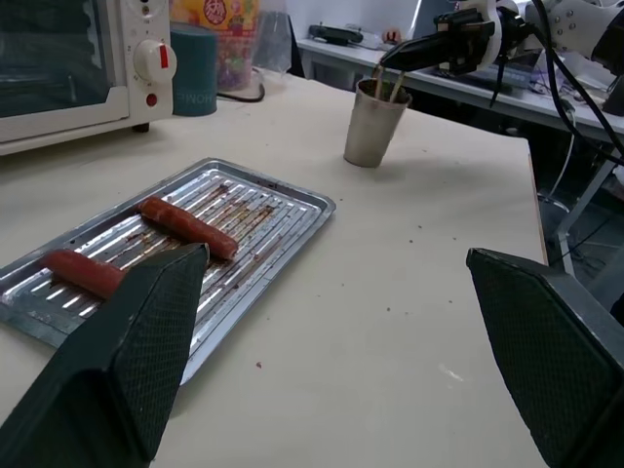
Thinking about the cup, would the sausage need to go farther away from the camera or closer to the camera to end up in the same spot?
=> Farther.
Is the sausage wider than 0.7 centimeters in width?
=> Yes.
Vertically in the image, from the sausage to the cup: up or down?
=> Up.
